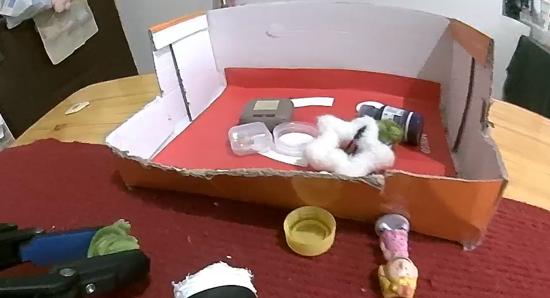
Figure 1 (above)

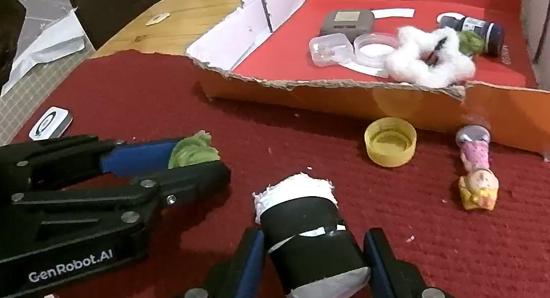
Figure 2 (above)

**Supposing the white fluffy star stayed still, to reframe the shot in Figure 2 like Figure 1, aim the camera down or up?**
up

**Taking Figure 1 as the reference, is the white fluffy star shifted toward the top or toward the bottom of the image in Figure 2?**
toward the top

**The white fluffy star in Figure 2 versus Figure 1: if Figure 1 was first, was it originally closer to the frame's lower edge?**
yes

